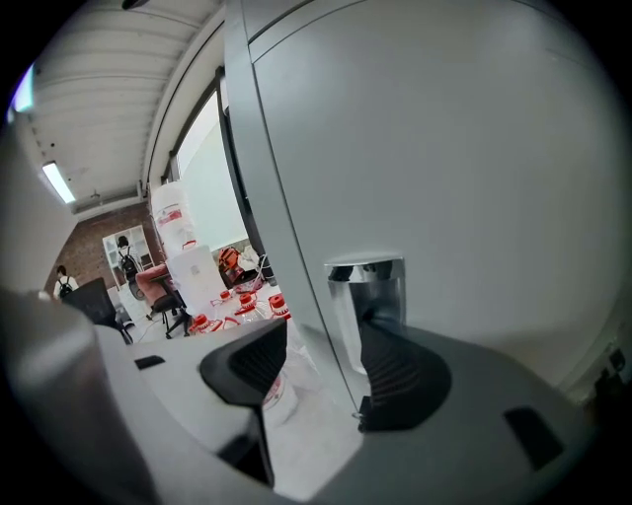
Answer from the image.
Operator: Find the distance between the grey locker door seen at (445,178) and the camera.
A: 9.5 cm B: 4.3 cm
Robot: B
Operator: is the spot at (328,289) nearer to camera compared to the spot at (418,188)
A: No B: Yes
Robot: A
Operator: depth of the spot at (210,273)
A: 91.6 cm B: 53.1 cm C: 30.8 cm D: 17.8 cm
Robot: A
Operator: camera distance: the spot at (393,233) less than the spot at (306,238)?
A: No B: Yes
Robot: B
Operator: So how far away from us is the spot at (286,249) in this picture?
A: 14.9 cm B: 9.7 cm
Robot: B
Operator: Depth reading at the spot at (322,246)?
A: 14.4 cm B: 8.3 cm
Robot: B
